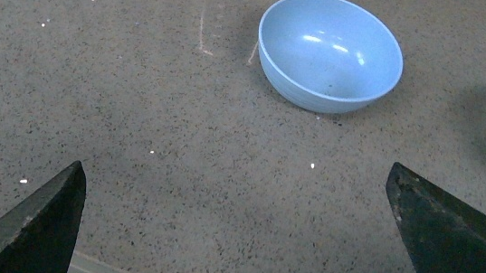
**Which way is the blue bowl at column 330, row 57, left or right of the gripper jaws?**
Right, no doubt.

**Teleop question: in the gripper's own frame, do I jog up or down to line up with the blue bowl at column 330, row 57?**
Move the gripper down.

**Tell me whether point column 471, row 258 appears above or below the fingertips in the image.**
Point column 471, row 258 appears below the fingertips in the image.

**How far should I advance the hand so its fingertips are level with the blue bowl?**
About 273 millimeters, forward only.

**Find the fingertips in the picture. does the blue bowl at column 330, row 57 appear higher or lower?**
In the picture, the blue bowl at column 330, row 57 appears higher than the fingertips.

